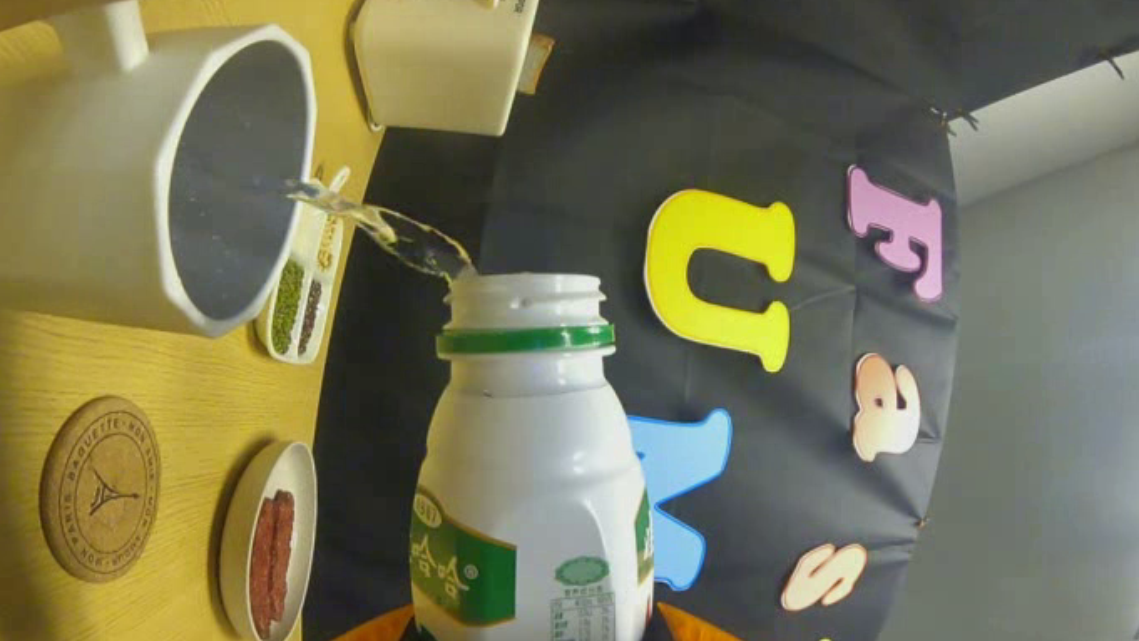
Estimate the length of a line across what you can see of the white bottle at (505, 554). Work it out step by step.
True span: about 5.1 cm
Edge pixels: (410, 554), (649, 554)
Span in pixels = 649 - 410 = 239 px
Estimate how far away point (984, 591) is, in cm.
137.4
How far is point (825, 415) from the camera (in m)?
1.04
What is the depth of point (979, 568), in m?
1.40
